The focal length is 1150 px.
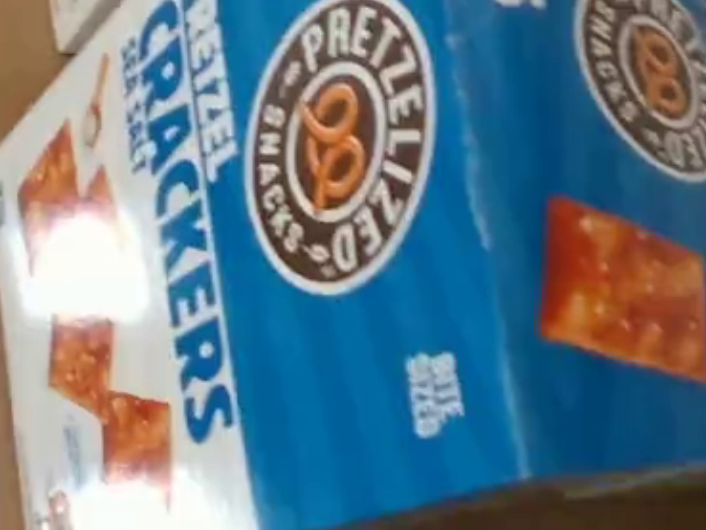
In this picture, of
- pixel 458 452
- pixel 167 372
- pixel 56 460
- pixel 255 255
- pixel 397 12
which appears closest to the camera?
pixel 458 452

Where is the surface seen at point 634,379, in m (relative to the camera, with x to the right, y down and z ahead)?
(0.044, 0.018, 0.184)

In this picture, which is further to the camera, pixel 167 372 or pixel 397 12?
pixel 167 372

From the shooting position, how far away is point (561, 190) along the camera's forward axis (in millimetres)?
190

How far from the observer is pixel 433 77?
198mm

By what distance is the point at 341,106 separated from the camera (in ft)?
0.716

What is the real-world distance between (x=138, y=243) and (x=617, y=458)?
0.461 ft

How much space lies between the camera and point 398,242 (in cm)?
20.1

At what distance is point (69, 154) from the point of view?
31.2 cm

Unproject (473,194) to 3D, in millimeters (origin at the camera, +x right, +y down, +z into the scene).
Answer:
(19, -11, 187)

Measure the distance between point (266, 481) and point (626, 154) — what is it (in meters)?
0.094

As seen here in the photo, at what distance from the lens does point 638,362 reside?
0.607 feet

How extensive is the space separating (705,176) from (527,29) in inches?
1.71

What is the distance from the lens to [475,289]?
184 mm

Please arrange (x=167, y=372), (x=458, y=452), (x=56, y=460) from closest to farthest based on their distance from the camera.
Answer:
1. (x=458, y=452)
2. (x=167, y=372)
3. (x=56, y=460)

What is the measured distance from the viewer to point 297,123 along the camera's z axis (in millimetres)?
229

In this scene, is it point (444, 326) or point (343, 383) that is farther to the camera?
point (343, 383)

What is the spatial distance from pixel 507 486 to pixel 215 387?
0.087 m

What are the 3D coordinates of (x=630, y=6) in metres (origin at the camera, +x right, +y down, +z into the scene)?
(0.050, -0.046, 0.214)

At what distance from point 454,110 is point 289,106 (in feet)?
0.159

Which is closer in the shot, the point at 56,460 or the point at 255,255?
the point at 255,255

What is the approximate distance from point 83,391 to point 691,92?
17.0cm

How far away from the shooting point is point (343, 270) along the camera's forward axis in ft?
0.701
